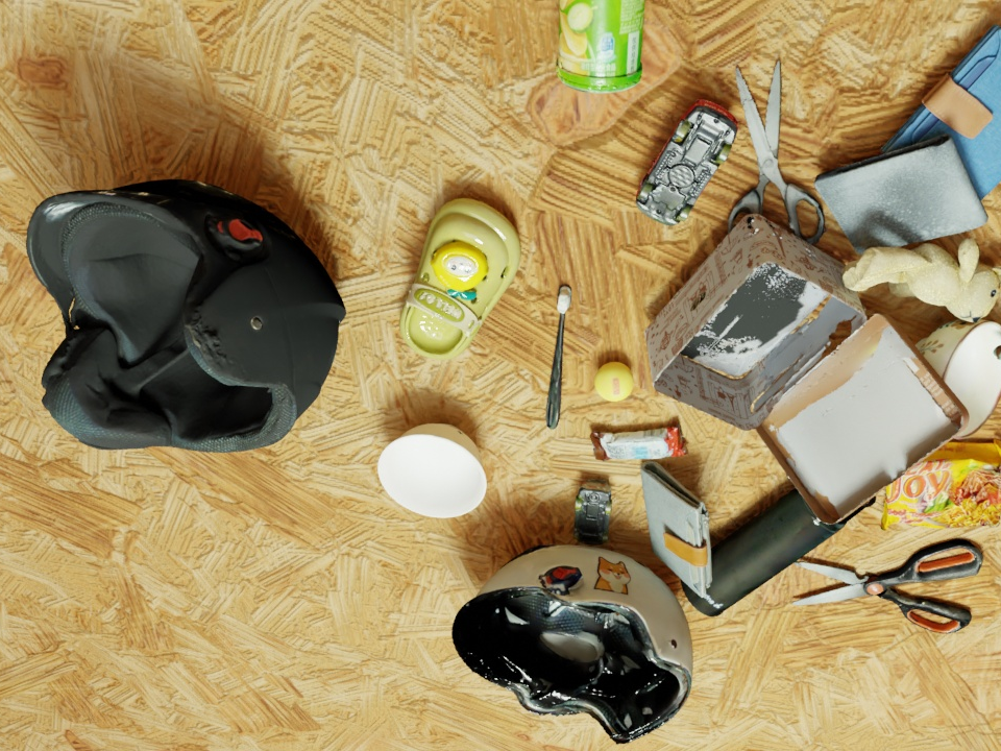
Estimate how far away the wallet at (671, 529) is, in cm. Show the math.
Opposite edges: (646, 461), (706, 596)
Actual size parallel to the image plane: about 16.3 cm
Size in the image = sqrt((706 - 646)^2 + (596 - 461)^2) = 148 px
Focal length: about 960 px
Depth = focal length * actual size / size in the image = 960 * 16.3 / 148 = 105.7 cm
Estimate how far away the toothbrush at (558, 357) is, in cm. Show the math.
Opposite edges: (565, 284), (551, 429)
Actual size parallel to the image plane: about 15.0 cm
Size in the image = sqrt((565 - 551)^2 + (429 - 284)^2) = 146 px
Depth = focal length * actual size / size in the image = 960 * 15.0 / 146 = 98.6 cm
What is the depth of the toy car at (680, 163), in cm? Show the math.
Opposite edges: (722, 107), (653, 219)
Actual size parallel to the image plane: about 11.4 cm
Size in the image = sqrt((722 - 653)^2 + (219 - 107)^2) = 132 px
Depth = focal length * actual size / size in the image = 960 * 11.4 / 132 = 82.9 cm
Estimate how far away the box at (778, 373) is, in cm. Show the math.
Opposite edges: (690, 277), (909, 467)
Actual size parallel to the image plane: about 26.8 cm
Size in the image = sqrt((909 - 690)^2 + (467 - 277)^2) = 290 px
Depth = focal length * actual size / size in the image = 960 * 26.8 / 290 = 88.7 cm
